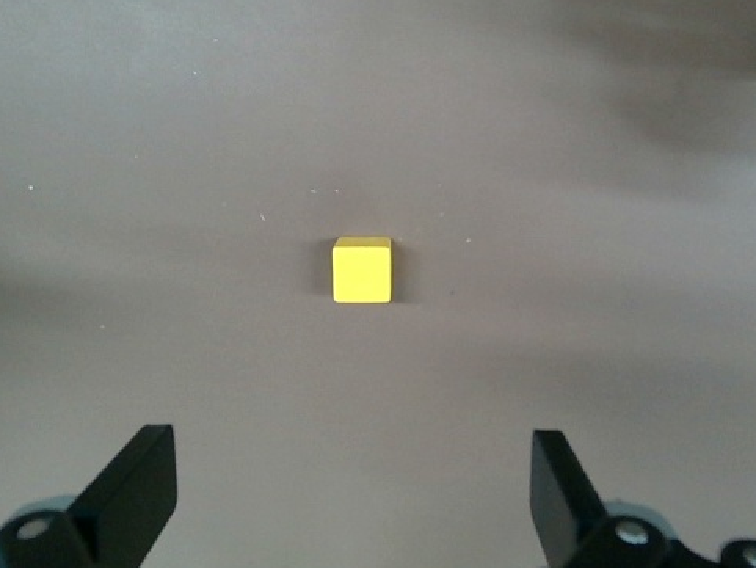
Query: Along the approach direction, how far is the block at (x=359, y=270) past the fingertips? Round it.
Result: ~36 cm
